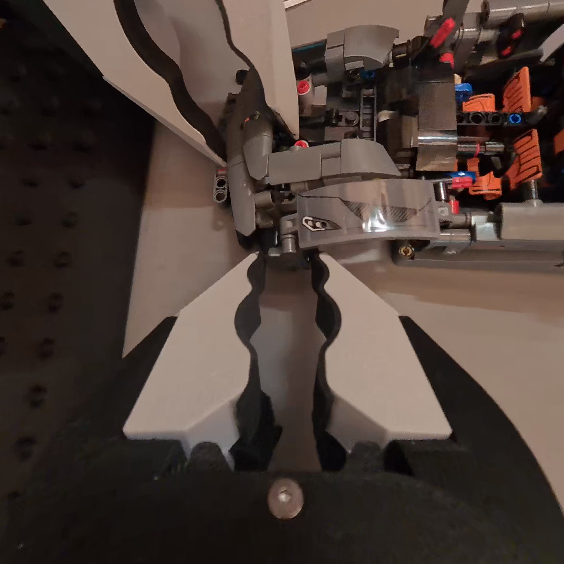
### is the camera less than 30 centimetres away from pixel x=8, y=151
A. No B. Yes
B. Yes

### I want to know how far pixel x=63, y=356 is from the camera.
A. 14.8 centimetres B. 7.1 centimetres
A. 14.8 centimetres

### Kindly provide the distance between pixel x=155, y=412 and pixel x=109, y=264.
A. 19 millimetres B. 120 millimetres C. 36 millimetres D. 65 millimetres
B. 120 millimetres

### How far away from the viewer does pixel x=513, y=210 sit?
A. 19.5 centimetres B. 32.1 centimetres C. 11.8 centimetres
C. 11.8 centimetres

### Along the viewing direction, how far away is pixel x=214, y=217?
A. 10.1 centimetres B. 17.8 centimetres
B. 17.8 centimetres

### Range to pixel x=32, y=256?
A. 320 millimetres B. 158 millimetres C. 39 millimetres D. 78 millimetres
B. 158 millimetres

